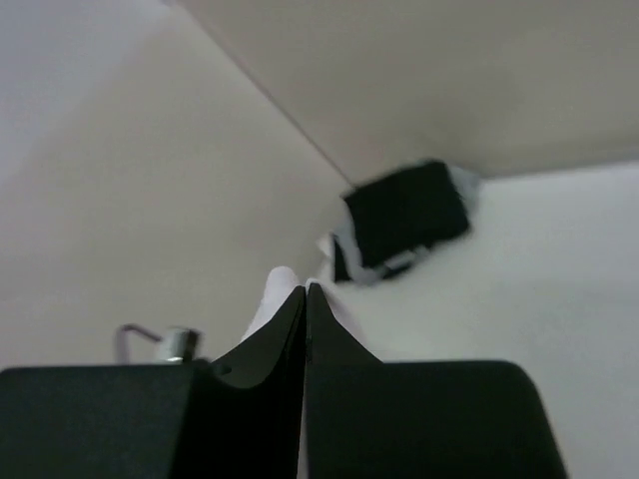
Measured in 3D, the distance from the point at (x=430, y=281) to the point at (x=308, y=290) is 49.7 centimeters.
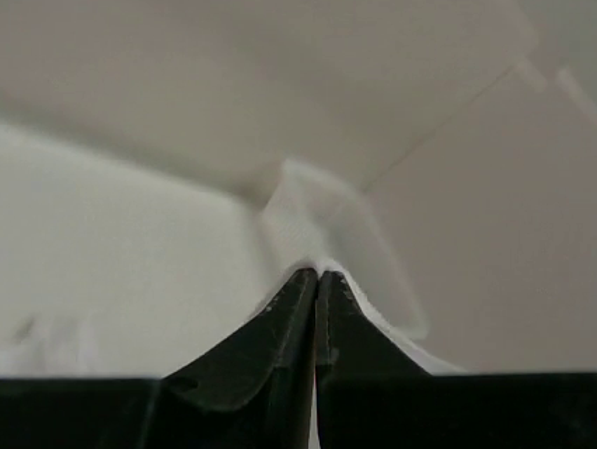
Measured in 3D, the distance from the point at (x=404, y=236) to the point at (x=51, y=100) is 64.9 centimeters.
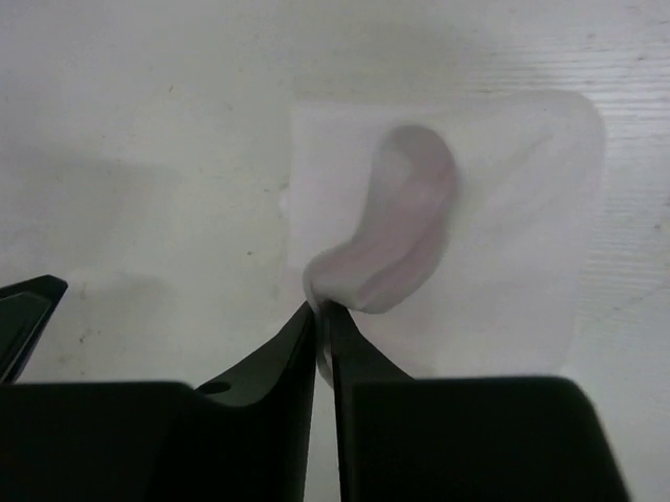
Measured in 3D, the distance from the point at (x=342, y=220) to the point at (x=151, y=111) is 17.7 centimeters.
